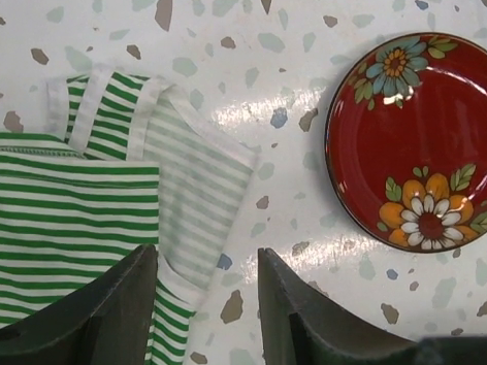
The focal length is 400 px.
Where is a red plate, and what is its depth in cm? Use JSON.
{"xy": [429, 130], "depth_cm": 30.2}
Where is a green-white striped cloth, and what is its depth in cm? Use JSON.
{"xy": [206, 169], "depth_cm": 28.0}
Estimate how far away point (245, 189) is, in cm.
28.2
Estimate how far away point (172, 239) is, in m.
0.283
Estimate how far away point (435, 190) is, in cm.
30.4
